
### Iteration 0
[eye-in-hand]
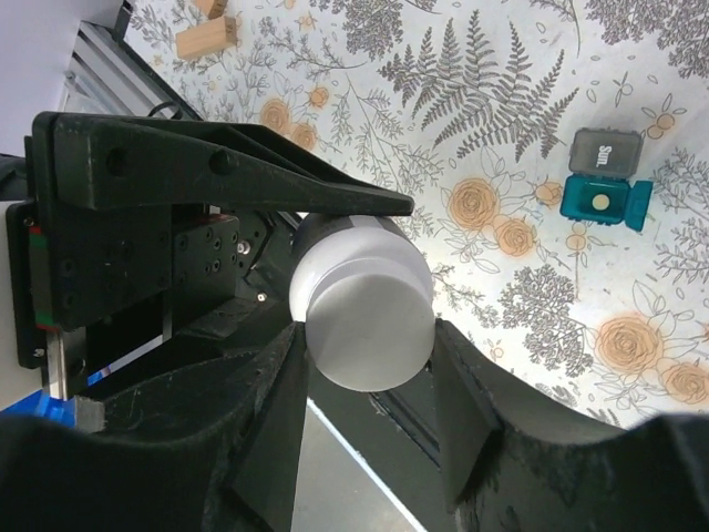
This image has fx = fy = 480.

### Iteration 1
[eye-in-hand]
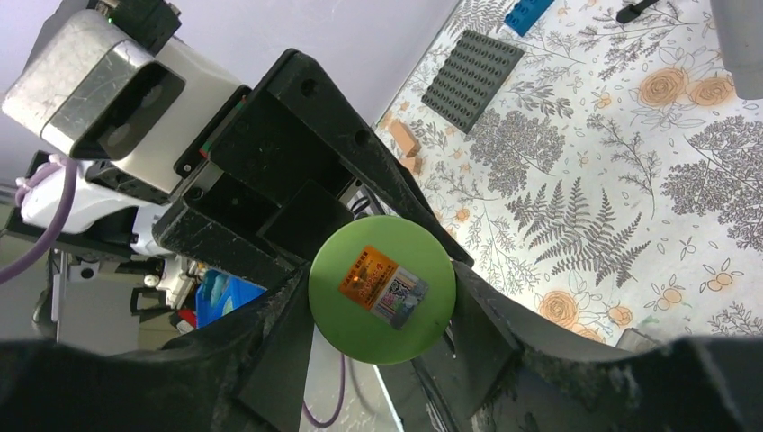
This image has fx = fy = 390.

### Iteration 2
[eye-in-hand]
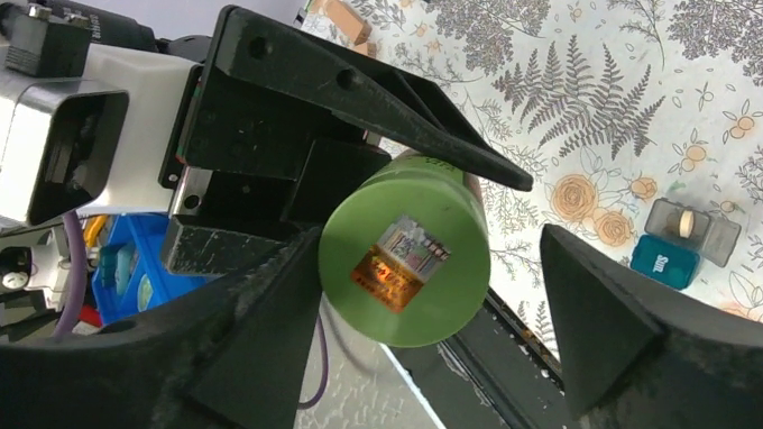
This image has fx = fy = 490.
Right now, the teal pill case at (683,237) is 0.245m from the gripper tips.
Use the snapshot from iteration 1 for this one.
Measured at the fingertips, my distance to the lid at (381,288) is 0.024m.
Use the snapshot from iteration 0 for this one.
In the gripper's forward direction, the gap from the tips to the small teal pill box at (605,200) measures 0.155m.
